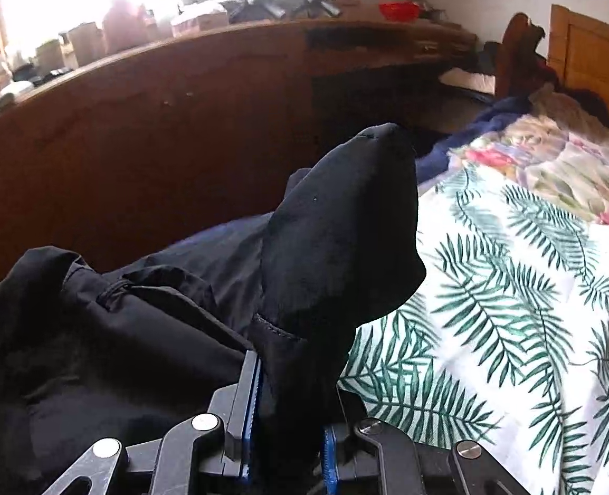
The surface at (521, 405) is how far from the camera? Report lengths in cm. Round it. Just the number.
19

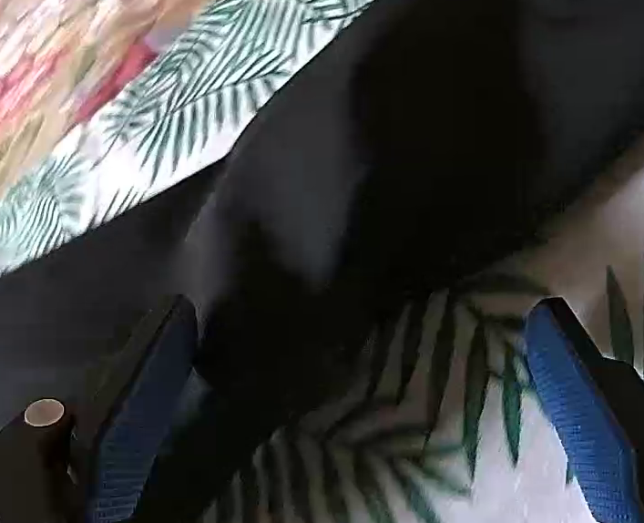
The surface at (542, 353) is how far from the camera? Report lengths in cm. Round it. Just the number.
11

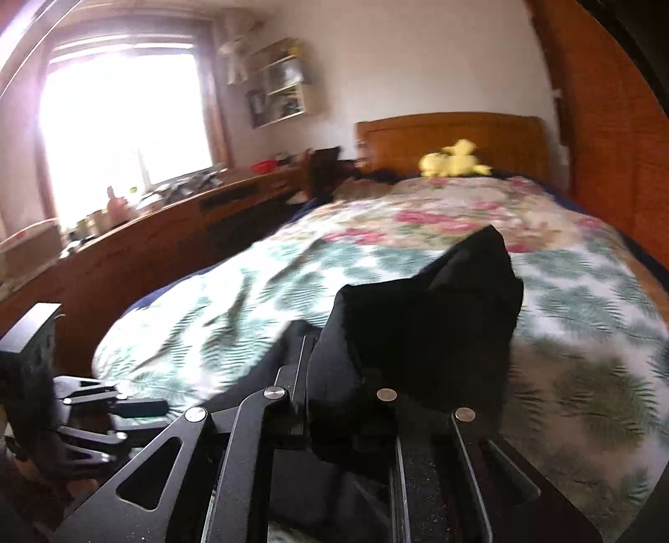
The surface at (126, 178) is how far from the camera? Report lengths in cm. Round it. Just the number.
122

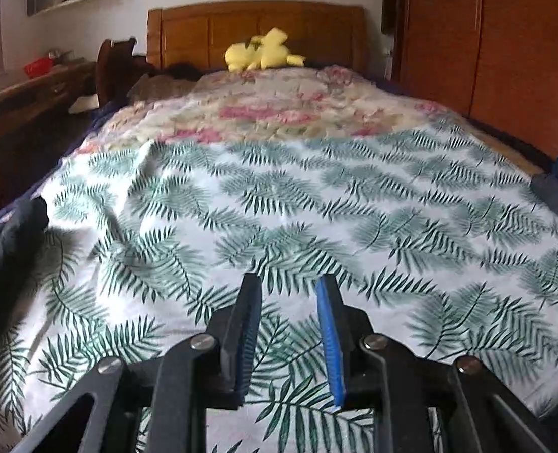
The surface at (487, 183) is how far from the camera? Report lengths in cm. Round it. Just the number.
59

